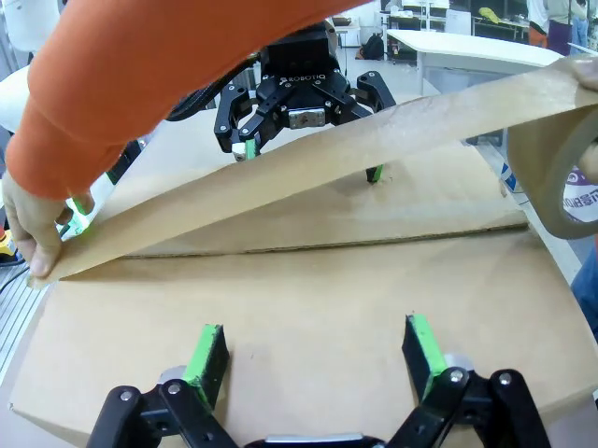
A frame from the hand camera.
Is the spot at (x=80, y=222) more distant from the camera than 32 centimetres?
Yes
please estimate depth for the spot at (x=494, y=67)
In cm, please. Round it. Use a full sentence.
Along the camera's viewing axis, the spot at (x=494, y=67) is 112 centimetres out.
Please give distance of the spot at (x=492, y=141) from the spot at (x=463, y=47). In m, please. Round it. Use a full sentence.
The vector from the spot at (x=492, y=141) to the spot at (x=463, y=47) has a length of 1.21 metres.
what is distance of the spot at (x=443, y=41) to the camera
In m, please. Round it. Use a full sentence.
The estimated depth of the spot at (x=443, y=41) from the camera is 1.29 metres.
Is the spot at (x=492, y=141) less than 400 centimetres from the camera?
Yes
